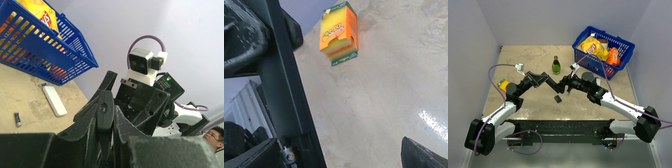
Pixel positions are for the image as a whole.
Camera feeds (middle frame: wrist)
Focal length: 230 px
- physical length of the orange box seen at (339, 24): 135 mm.
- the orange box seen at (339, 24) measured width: 86 mm.
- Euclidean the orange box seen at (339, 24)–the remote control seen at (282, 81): 419 mm.
